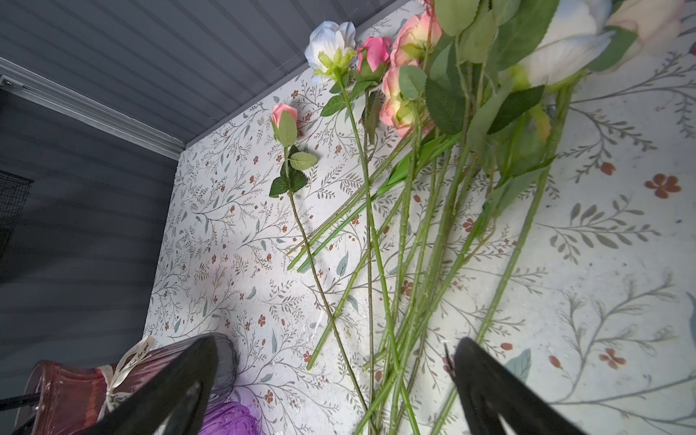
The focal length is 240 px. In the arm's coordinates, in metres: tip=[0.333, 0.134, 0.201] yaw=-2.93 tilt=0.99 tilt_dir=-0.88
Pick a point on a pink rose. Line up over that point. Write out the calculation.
Pink rose: at (281, 107)
Going straight down, the gripper lands at: (444, 326)
Gap right in the picture ≈ -0.203 m
Gap up in the picture ≈ 0.321 m
Picture right, in the arm's axes = (cos(yaw), sin(yaw)) = (cos(-2.93), sin(-2.93)) = (-0.978, -0.210)
Picture up, in the arm's axes = (-sin(yaw), cos(yaw)) = (0.210, -0.978)
Move = gap right × picture right + gap up × picture up = -0.203 × (-0.978, -0.210) + 0.321 × (0.210, -0.978) = (0.266, -0.271) m
New position = tip + move = (0.333, 0.134) + (0.266, -0.271) = (0.599, -0.137) m
Distance to move = √(0.266² + (-0.271)²) = 0.380 m
Lined up to begin with (within 0.02 m)? 0.380 ≥ 0.02, so no
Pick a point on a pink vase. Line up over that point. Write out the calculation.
Pink vase: at (71, 388)
Going straight down, the gripper lands at: (444, 326)
Gap right in the picture ≈ -0.358 m
Gap up in the picture ≈ -0.060 m
Picture right, in the arm's axes = (cos(yaw), sin(yaw)) = (cos(-2.93), sin(-2.93)) = (-0.978, -0.210)
Picture up, in the arm's axes = (-sin(yaw), cos(yaw)) = (0.210, -0.978)
Move = gap right × picture right + gap up × picture up = -0.358 × (-0.978, -0.210) + (-0.060) × (0.210, -0.978) = (0.338, 0.134) m
New position = tip + move = (0.333, 0.134) + (0.338, 0.134) = (0.671, 0.268) m
Distance to move = √(0.338² + 0.134²) = 0.364 m
Lined up to begin with (within 0.02 m)? 0.364 ≥ 0.02, so no
